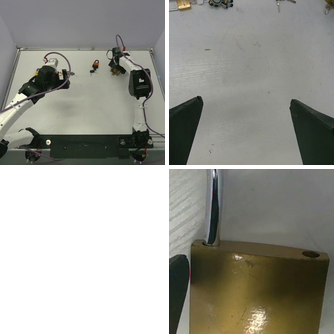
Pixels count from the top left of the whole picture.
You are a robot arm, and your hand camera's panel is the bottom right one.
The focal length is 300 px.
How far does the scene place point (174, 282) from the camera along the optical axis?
0.434ft

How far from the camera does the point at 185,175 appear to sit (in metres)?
0.146

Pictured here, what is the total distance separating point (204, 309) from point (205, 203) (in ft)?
0.173

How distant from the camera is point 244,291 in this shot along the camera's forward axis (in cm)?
14.4

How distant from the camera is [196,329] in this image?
0.158 meters

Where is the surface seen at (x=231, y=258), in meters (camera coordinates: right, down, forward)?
(-0.009, 0.003, 0.140)

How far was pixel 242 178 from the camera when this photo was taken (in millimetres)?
144

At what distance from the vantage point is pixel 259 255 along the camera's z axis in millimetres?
138

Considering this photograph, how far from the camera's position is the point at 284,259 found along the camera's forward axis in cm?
13.7

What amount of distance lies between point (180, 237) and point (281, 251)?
53 mm

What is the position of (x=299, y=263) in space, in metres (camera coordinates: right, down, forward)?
(0.023, 0.005, 0.138)

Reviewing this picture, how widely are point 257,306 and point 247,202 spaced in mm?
51

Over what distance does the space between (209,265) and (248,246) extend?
0.068 ft

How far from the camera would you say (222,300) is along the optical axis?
0.485 feet
